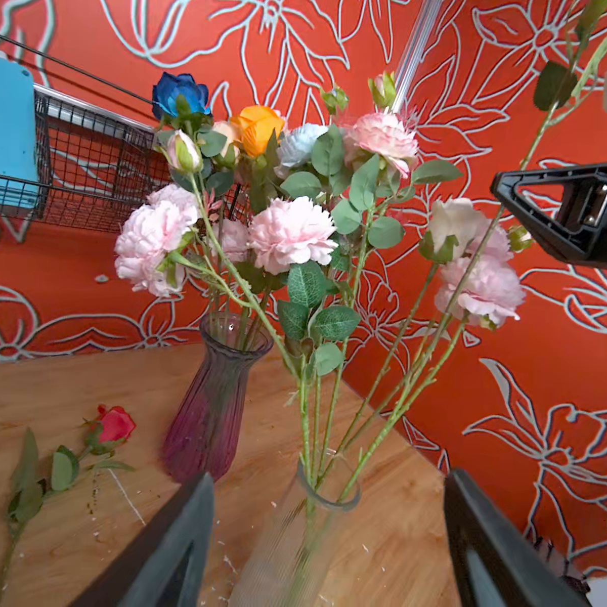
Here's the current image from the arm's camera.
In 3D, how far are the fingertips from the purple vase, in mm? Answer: 419 mm
